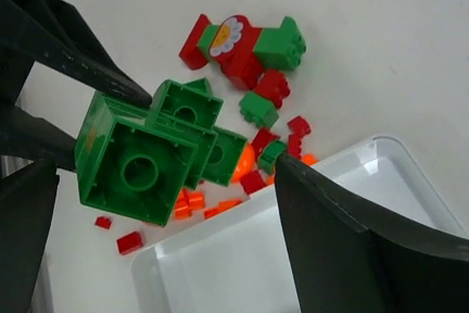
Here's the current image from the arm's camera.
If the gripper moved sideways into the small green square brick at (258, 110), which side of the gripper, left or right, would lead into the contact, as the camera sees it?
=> Right.
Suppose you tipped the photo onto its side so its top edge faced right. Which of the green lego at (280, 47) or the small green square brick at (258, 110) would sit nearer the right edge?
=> The green lego.
